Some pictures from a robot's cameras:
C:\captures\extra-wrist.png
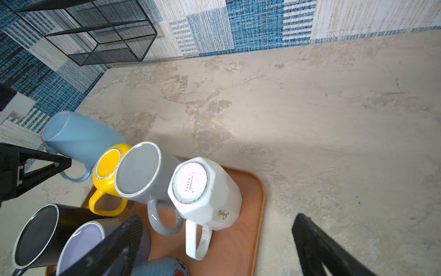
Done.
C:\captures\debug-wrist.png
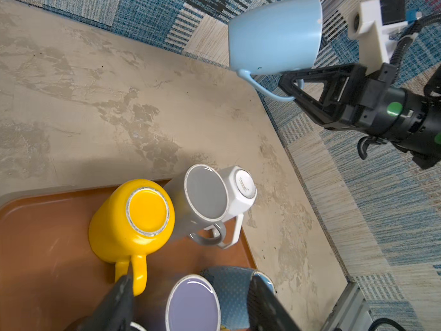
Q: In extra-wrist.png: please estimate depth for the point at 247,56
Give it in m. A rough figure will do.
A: about 0.44 metres
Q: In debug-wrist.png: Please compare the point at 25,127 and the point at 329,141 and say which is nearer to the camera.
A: the point at 25,127
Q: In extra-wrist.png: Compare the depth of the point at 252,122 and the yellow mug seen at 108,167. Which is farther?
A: the point at 252,122
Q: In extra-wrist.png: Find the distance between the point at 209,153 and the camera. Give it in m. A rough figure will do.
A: about 0.33 metres
